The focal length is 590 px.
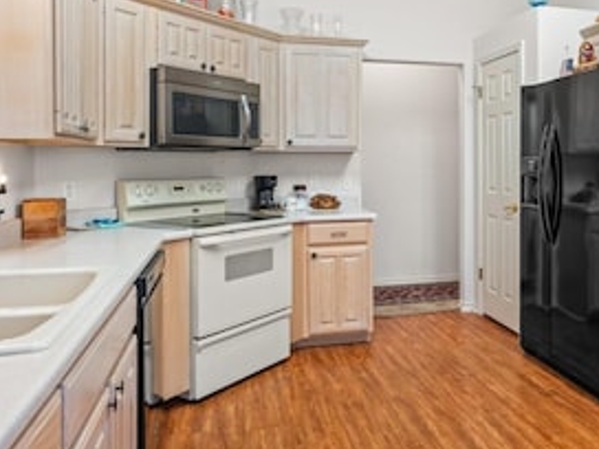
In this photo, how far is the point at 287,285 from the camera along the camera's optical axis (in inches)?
151

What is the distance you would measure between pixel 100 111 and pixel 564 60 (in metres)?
2.87

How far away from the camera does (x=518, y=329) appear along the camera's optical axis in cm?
405

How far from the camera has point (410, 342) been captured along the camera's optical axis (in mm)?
4135

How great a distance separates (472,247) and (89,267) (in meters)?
3.37

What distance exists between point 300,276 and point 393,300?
154 cm

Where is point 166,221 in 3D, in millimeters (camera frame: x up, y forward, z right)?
(43, 3785, -781)

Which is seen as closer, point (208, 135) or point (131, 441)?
point (131, 441)

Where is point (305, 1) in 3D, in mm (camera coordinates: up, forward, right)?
(1711, 4370, 58)

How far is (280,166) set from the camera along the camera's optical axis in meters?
4.51

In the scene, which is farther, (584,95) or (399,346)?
(399,346)

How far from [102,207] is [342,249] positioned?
59.6 inches

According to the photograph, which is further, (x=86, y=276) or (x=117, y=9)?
(x=117, y=9)

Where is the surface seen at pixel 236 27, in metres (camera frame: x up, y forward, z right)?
(1.31, 3.86, -0.39)

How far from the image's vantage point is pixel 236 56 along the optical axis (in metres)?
3.89

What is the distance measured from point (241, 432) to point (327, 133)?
215 centimetres

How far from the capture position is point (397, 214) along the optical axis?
565cm

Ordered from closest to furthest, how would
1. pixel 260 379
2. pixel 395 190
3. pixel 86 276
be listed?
pixel 86 276 → pixel 260 379 → pixel 395 190

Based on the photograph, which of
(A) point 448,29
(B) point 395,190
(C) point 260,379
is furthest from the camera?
(B) point 395,190

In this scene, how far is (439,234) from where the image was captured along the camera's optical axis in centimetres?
575

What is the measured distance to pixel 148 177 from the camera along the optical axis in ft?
13.1

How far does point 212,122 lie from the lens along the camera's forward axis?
3651 millimetres

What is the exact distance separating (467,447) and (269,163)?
2.52 metres
